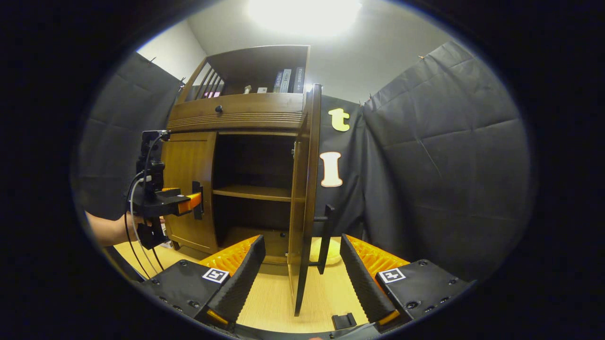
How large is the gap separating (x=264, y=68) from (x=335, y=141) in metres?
0.678

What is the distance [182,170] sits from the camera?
352 mm

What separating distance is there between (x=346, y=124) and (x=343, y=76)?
0.648 metres

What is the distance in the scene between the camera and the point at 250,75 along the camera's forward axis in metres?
0.675

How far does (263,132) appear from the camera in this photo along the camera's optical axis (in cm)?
37.7

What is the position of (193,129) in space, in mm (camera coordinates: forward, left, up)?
(357, 339, 154)

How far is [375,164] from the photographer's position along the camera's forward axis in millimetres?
925

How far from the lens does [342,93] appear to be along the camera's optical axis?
1.101 meters

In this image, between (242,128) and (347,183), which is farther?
(347,183)

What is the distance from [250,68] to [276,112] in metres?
0.596

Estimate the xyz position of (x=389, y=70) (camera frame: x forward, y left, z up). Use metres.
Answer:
(1.180, -1.026, 1.400)

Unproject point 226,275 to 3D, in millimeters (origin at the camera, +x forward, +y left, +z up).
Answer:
(65, 48, -72)

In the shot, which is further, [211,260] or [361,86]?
[361,86]

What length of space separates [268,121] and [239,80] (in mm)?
666

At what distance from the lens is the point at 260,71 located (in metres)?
0.644

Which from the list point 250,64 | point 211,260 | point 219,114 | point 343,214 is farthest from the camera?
point 343,214

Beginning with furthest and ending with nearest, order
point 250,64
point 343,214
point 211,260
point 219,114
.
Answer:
point 343,214 > point 250,64 > point 219,114 > point 211,260

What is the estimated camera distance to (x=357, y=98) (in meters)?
1.128

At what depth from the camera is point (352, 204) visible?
92.6cm

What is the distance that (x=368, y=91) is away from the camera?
1.147 metres

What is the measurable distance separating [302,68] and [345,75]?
0.880 meters

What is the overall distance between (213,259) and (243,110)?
393 mm

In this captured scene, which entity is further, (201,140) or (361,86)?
(361,86)
